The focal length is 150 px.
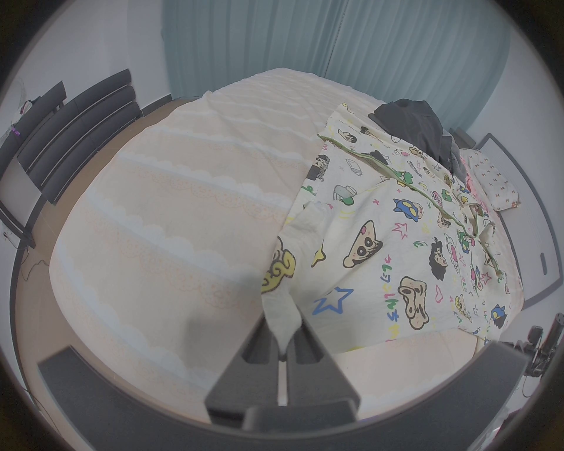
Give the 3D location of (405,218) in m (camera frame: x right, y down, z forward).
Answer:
(0.143, -0.008, 0.145)

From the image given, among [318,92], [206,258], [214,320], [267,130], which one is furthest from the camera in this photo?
[318,92]

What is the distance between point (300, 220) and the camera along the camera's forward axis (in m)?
0.122

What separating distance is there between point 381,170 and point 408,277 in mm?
164

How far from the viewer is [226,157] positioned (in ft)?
0.556

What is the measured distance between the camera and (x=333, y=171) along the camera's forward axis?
167mm

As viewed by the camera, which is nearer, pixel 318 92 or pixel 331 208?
pixel 331 208

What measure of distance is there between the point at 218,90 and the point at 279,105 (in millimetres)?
210

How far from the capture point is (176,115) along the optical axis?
0.733ft

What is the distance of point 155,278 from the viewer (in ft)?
0.295

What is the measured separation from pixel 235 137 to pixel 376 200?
0.662 ft

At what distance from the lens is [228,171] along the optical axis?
6.19 inches

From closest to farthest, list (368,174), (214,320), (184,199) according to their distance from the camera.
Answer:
1. (214,320)
2. (184,199)
3. (368,174)

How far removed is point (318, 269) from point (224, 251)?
0.072 m

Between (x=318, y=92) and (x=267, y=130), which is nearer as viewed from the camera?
(x=267, y=130)

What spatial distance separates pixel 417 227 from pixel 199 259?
0.737ft

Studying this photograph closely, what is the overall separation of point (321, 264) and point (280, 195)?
8.0 centimetres

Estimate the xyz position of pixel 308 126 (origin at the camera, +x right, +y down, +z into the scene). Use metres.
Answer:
(0.050, -0.182, 0.248)

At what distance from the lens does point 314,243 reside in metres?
0.114

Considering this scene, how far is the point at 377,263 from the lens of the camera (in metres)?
0.110

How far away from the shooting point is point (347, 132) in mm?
248

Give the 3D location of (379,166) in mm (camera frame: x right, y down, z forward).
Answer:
(150, -91, 199)

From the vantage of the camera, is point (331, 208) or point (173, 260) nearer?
point (173, 260)
